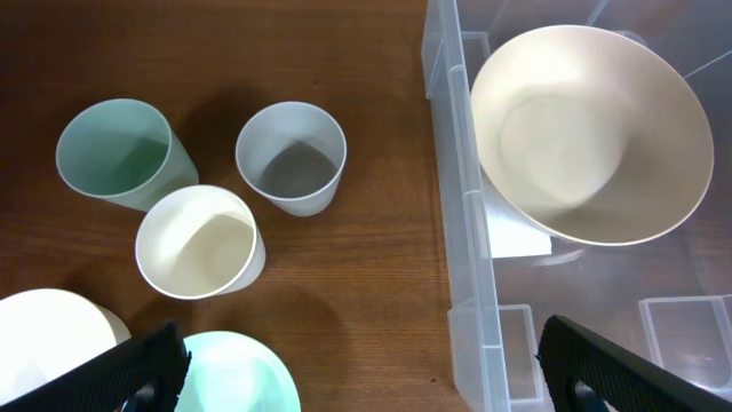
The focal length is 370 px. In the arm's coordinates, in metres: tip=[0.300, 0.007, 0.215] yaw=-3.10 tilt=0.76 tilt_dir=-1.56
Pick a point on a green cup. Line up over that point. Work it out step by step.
Green cup: pixel (122, 160)
Going straight down, the gripper lands at: (357, 329)
Offset right in the picture ≈ -0.200 m
Offset up in the picture ≈ 0.132 m
Picture right, in the arm's axes = (cos(yaw), sin(yaw)) = (cos(-3.10), sin(-3.10)) = (-0.999, -0.042)
Picture up, in the arm's axes = (-sin(yaw), cos(yaw)) = (0.042, -0.999)
Move = offset right * picture right + offset up * picture up = -0.200 * (-0.999, -0.042) + 0.132 * (0.042, -0.999) = (0.205, -0.123) m
Goal = tip + move = (0.300, 0.007) + (0.205, -0.123) = (0.505, -0.116) m
Distance to move = sqrt(0.205^2 + (-0.123)^2) = 0.239 m
Lined up already (within 0.02 m)? 0.239 >= 0.02, so no
